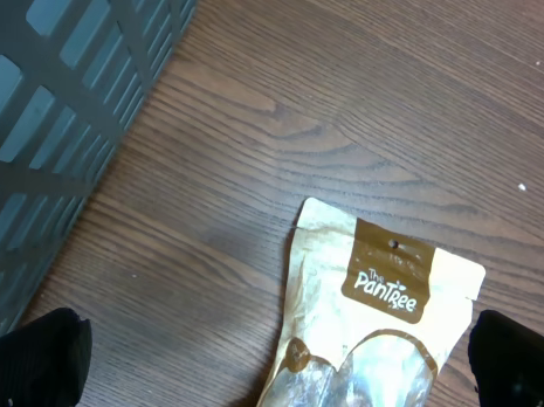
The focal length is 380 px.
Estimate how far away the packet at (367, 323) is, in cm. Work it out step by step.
True span ~ 13.4 cm
Opposite edges: (286, 302), (452, 345)
Apparent span = sqrt((452 - 286)**2 + (345 - 302)**2) = 171 px
Distance from the camera = focal length * true span / apparent span = 380 * 13.4 / 171 = 29.8 cm
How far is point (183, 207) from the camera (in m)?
0.285
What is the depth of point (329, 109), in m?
0.304
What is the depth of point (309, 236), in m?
0.286
